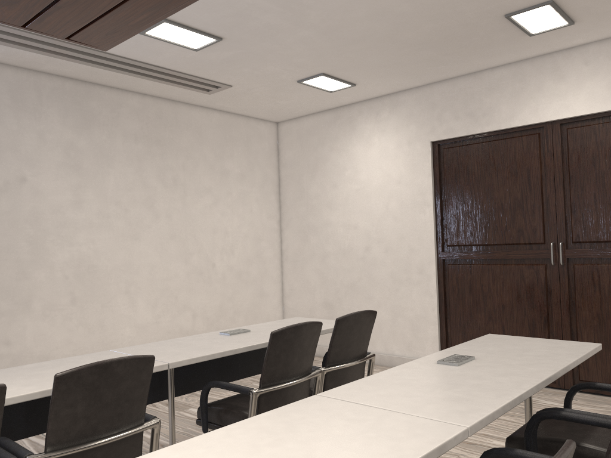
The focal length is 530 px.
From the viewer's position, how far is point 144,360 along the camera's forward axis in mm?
1980

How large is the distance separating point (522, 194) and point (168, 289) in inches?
142

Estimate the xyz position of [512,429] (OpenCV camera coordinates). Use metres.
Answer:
(1.44, 1.39, 3.66)

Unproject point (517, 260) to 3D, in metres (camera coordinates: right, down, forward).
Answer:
(1.94, 0.29, 4.85)

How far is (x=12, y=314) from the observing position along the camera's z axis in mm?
4396

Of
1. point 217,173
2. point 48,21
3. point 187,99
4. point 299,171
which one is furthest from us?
point 299,171

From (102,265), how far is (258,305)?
2.06 m

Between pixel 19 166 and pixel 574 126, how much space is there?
4.74 meters

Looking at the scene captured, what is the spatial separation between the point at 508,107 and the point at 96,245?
403 cm

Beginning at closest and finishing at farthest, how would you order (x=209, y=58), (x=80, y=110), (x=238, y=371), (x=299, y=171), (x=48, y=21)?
(x=48, y=21) < (x=238, y=371) < (x=209, y=58) < (x=80, y=110) < (x=299, y=171)

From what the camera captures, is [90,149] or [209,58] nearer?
[209,58]

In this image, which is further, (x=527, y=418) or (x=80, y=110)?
(x=80, y=110)

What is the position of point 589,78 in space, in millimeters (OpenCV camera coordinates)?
(2359, -1255, 4400)

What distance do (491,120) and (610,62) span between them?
104cm

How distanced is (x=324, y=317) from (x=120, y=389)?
14.8 ft

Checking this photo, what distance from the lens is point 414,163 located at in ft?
18.0

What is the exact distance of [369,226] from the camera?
231 inches

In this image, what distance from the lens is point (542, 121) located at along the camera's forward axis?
183 inches

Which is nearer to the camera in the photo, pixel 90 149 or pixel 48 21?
pixel 48 21

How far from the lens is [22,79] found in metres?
4.54

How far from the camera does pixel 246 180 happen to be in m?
6.40

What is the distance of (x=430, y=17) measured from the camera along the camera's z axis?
380 centimetres

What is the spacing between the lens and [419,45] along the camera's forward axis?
171 inches
